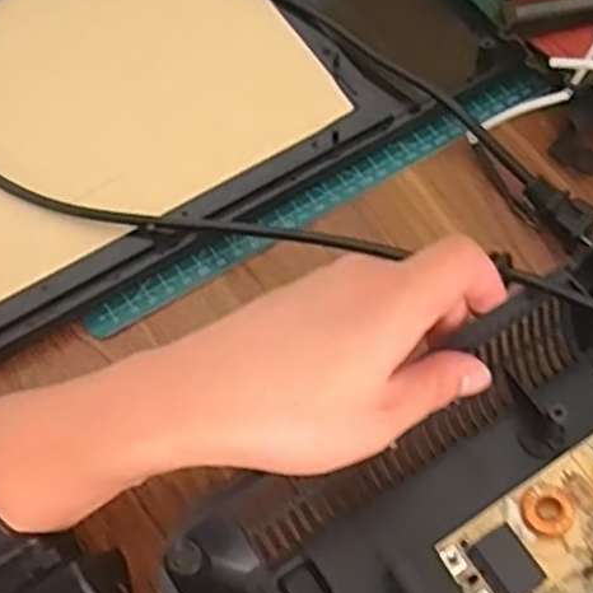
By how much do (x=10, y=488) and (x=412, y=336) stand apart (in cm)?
15.5

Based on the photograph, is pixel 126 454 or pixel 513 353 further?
pixel 513 353

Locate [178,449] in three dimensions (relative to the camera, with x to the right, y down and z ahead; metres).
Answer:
(-0.041, 0.054, 0.283)

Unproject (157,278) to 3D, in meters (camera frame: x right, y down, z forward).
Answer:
(-0.070, -0.009, 0.418)

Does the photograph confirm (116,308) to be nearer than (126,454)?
No

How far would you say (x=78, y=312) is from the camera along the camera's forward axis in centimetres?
41.0

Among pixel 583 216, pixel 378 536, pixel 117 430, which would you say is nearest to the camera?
pixel 117 430

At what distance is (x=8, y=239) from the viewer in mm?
433

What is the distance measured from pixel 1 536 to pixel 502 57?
1.153ft

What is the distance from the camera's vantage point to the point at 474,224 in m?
0.43

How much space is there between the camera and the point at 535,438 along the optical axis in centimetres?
36.1

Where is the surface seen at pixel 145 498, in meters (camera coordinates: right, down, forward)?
(-0.069, 0.093, 0.368)

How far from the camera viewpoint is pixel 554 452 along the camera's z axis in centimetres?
35.4

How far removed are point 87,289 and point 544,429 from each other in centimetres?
23.4

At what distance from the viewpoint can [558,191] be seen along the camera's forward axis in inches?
16.42

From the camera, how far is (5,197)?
17.45 inches

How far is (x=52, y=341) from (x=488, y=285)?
215mm

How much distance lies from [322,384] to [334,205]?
0.18 m

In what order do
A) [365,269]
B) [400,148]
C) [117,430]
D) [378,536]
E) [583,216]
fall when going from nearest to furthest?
1. [117,430]
2. [365,269]
3. [378,536]
4. [583,216]
5. [400,148]

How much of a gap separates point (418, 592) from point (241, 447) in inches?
3.82

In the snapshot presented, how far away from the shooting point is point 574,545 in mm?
329

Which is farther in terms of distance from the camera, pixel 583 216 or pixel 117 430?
pixel 583 216

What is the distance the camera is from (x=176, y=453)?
28.3cm
